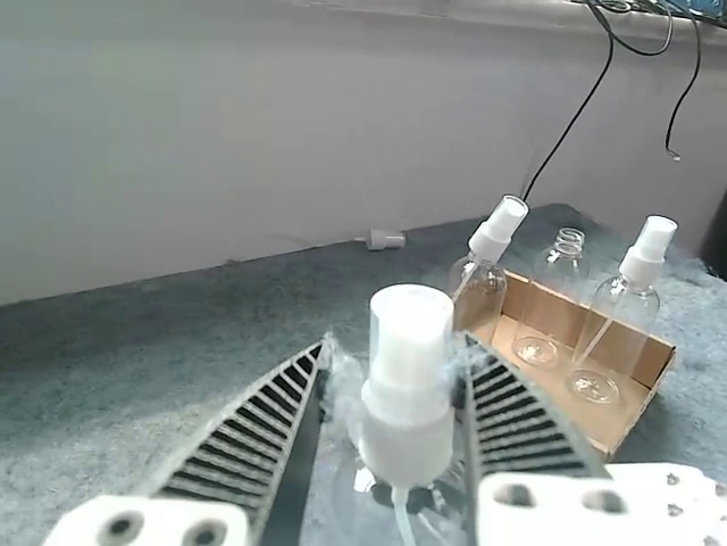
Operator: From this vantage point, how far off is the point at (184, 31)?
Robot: Approx. 38.9 centimetres.
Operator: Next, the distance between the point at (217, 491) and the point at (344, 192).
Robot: Approx. 48.5 centimetres.
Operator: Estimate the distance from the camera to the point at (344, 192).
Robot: Approx. 55.3 centimetres.
